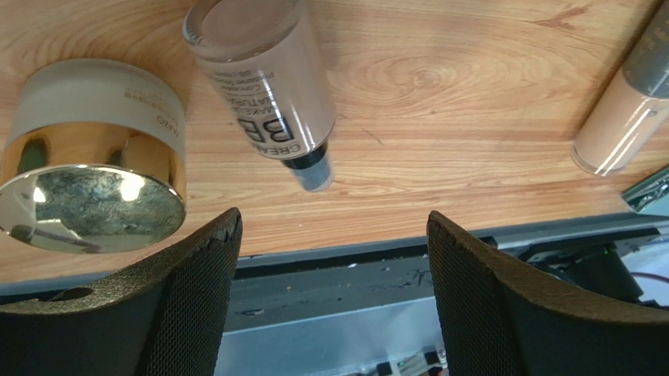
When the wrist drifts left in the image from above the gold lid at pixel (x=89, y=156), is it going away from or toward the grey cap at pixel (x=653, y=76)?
Away from.
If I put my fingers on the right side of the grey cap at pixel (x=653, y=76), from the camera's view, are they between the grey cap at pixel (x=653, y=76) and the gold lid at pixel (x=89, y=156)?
No.
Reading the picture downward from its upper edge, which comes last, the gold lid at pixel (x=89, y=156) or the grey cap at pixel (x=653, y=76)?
The gold lid.
